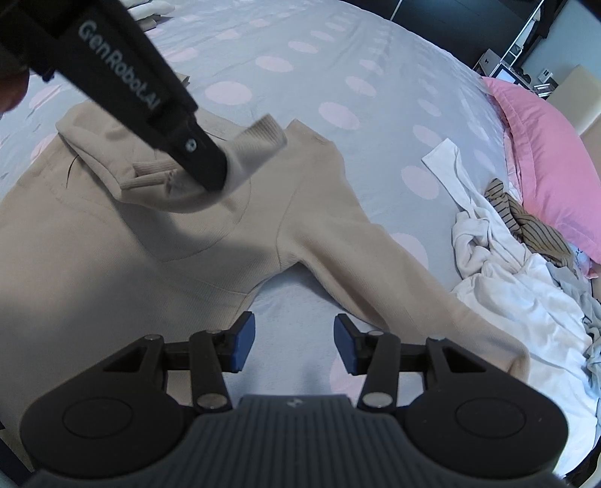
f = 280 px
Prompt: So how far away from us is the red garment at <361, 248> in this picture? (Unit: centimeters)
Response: The camera can't see the red garment from here.

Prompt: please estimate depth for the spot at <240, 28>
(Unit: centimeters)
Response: Measured from the camera, the spot at <240, 28> is 51.1 cm away.

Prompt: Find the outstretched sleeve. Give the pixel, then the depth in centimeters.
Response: <376, 270>, 25.9 cm

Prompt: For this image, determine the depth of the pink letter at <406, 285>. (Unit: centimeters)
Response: I don't see the pink letter anywhere in the frame.

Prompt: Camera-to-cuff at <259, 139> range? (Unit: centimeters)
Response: In this image, the depth of the cuff at <259, 139> is roughly 14.6 cm.

